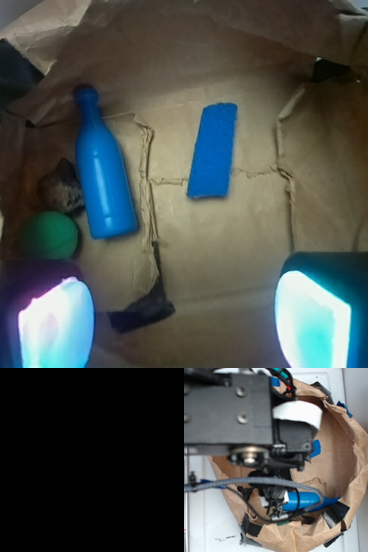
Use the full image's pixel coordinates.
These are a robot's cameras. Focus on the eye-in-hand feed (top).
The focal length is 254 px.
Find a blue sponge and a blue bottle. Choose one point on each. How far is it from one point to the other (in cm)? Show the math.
Blue sponge: at (213, 150), depth ≈ 17.7 cm
Blue bottle: at (102, 177), depth ≈ 16.9 cm
Gap across the image ≈ 7.8 cm
Depth gap = 17.7 − 16.9 = 0.8 cm
Distance = √(gap across the image² + depth gap²) = √(7.8² + 0.8²) = 7.8 cm
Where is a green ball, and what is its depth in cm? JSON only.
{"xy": [50, 236], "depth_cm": 16.6}
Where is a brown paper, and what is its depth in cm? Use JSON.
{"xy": [235, 237], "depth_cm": 18.9}
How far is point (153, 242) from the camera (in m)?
0.19
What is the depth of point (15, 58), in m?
0.10
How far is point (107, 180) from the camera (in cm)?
16.9
